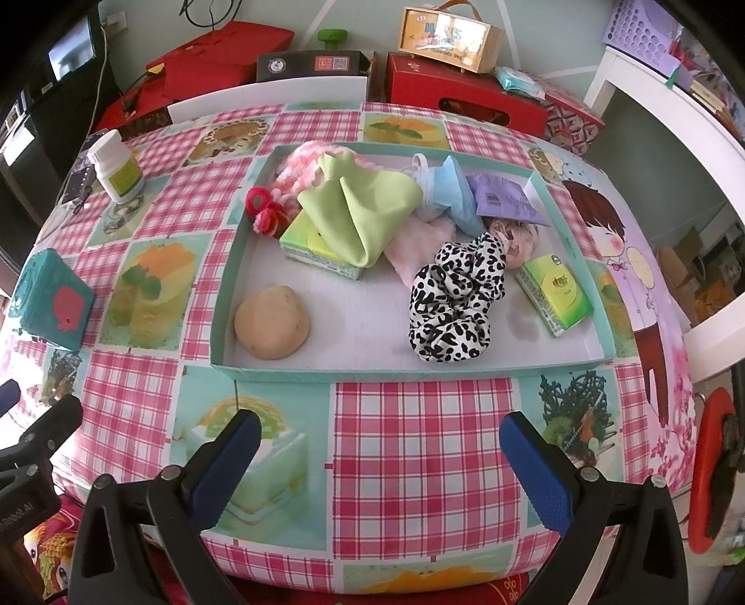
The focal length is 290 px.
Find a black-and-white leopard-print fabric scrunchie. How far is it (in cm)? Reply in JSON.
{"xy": [454, 305], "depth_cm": 17.8}
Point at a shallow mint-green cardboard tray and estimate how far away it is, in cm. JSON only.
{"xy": [224, 298], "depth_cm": 16.6}
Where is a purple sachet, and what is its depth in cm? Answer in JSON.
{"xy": [503, 200], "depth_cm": 19.5}
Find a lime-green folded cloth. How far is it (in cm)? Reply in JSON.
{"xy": [361, 210], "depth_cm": 16.1}
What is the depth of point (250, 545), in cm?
12.4
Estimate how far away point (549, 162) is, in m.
0.32
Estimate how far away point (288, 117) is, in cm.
30.6
